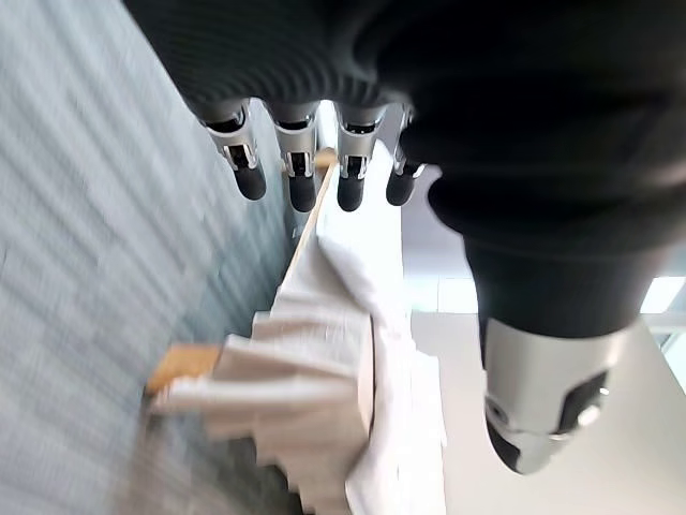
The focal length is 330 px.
Q: Who's closer to the camera, point (202, 336) or point (560, 418)?
A: point (560, 418)
Q: How far away does point (312, 274) sit from the point where this was shot in cm?
A: 111.8 centimetres
Q: Find the distance between point (86, 391) and the camera. Use cm.
A: 69.6 centimetres
Q: What's the distance from my viewpoint to point (61, 241) in cm?
A: 65.0 centimetres
Q: Based on this photo, what's the distance between point (61, 241) and point (312, 274) in cm?
A: 64.0 centimetres
Q: Depth reading at point (354, 431) in cm?
A: 79.1 centimetres
Q: What depth would a depth sensor at the camera report for point (576, 362) in cm?
A: 8.5 centimetres
